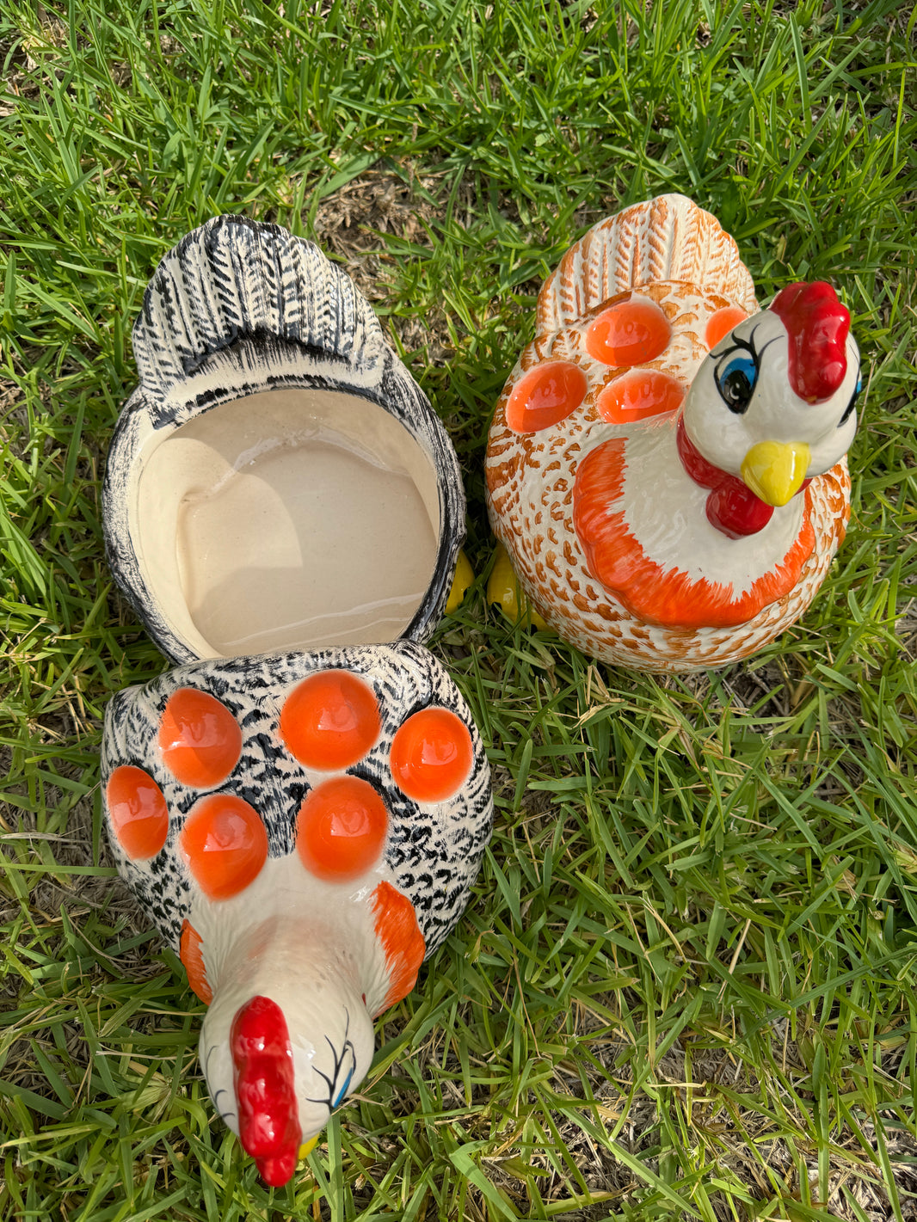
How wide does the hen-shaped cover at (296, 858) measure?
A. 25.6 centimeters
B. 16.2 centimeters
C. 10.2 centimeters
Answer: B
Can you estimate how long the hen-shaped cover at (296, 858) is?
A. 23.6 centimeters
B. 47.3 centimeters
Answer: A
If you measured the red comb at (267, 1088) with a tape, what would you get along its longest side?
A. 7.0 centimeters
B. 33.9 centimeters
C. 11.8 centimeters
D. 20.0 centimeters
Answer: A
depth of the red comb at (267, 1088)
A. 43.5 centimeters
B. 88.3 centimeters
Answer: A
